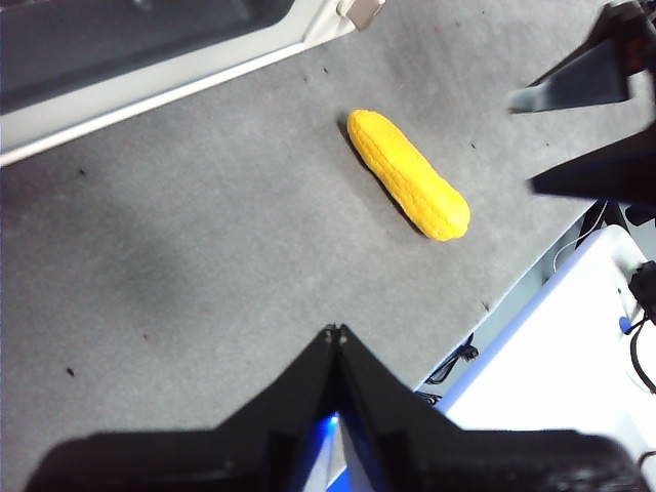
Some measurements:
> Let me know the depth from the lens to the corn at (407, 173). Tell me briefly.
Somewhere near 375 mm.
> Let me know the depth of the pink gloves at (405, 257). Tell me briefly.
I can't see the pink gloves here.
